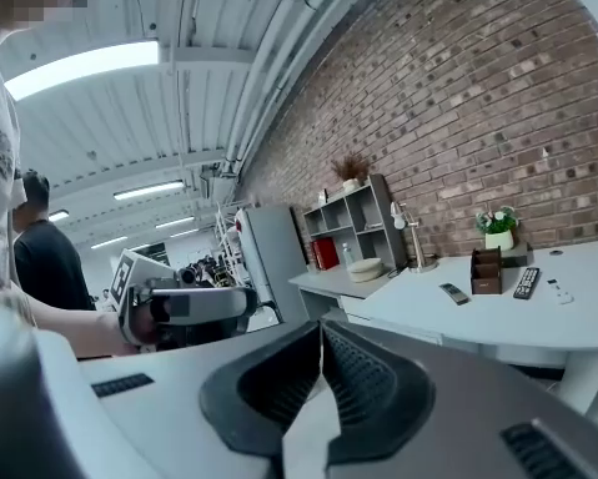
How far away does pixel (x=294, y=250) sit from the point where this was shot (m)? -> 2.105 meters
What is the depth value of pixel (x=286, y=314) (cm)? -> 195.0 centimeters
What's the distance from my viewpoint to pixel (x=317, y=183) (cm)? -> 168.7 centimeters
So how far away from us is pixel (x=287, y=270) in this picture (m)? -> 2.038 meters
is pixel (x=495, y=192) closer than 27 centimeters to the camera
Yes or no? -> no
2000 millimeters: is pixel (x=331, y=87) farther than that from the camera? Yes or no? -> no
